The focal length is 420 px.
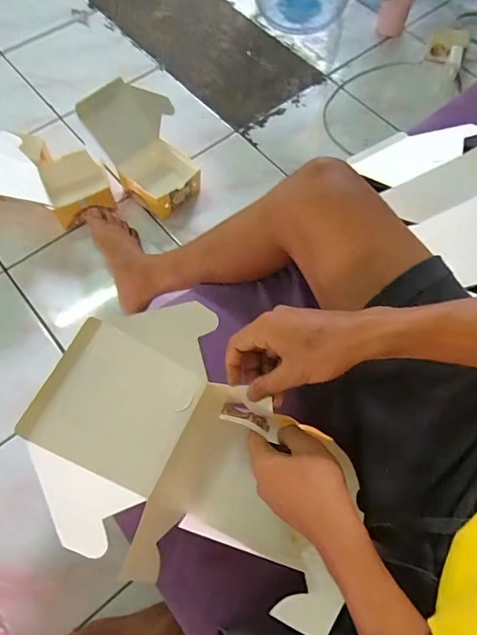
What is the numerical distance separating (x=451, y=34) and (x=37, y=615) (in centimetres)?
148.0

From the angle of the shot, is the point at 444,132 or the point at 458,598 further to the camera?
the point at 444,132

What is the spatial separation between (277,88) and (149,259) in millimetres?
629

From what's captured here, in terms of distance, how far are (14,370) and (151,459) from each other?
0.483 meters

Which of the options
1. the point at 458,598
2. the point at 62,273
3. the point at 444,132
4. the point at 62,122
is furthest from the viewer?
the point at 62,122

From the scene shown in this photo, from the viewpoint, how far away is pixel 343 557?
1.000 ft

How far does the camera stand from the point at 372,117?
103.4cm

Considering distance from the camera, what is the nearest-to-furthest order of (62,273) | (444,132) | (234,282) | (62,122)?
(234,282) < (444,132) < (62,273) < (62,122)

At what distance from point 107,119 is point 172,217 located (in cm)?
22.7

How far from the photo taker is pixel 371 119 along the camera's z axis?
1029 mm

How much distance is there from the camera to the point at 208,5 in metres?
1.157

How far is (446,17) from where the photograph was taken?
1213mm

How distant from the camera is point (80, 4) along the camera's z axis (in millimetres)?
1162

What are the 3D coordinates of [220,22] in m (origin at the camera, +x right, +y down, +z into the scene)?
(-0.048, -0.804, 1.149)

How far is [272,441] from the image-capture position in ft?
1.377

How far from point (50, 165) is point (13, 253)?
0.627ft

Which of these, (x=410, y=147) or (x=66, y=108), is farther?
(x=66, y=108)

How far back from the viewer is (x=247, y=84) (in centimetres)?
107.6

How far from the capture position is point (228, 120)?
1013 mm

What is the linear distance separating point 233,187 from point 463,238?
0.506 m

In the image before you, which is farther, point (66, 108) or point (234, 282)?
point (66, 108)

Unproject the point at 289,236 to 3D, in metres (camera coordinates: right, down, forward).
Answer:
(0.061, -0.098, 0.509)

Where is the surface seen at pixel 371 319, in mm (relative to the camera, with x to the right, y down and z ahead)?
(112, 2, 355)
